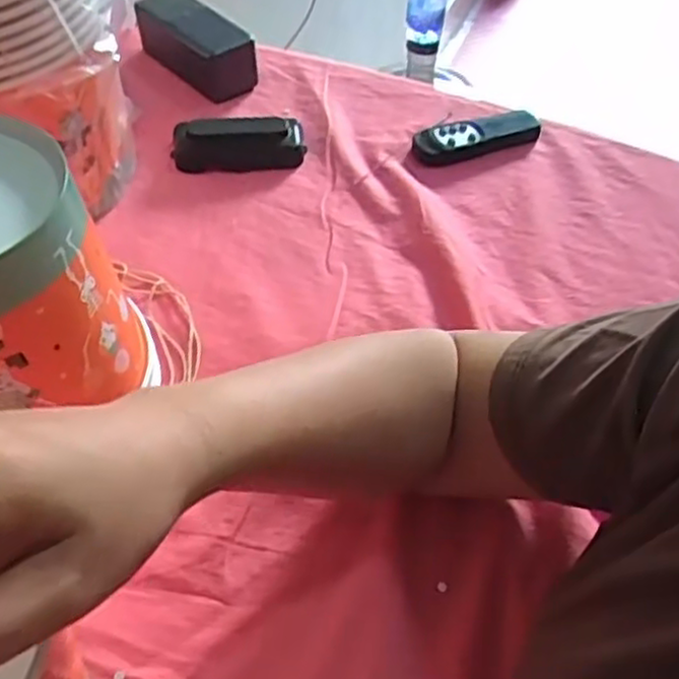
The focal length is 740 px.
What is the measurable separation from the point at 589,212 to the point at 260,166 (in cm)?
27.3

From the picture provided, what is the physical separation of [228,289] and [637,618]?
352 mm

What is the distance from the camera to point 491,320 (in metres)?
0.520

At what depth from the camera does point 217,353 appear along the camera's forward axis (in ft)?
1.619

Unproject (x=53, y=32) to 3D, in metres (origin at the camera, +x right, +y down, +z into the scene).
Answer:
(-0.171, -0.183, 0.448)

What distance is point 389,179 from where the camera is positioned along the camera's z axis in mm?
617

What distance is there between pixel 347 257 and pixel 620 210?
0.236 metres

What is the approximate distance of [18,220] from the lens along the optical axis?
1.133 ft

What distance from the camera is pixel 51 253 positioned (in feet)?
1.137

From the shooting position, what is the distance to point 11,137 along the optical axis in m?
0.392

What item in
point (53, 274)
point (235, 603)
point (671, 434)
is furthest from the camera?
point (235, 603)

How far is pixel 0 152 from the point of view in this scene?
0.386 metres

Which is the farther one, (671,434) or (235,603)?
(235,603)

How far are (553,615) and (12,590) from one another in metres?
0.223

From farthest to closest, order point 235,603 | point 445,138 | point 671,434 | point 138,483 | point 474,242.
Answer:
1. point 445,138
2. point 474,242
3. point 235,603
4. point 671,434
5. point 138,483

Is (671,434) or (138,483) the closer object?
(138,483)

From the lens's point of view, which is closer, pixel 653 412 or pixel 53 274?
pixel 653 412

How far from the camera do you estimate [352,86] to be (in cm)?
71.1

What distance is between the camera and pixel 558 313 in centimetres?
52.9

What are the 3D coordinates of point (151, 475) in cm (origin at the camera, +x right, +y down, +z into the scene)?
(-5.7, 4.1, 22.6)

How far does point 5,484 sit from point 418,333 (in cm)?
24.3

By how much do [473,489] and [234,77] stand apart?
0.466m

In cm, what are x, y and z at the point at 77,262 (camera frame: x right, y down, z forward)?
(-12.8, -3.8, 36.5)
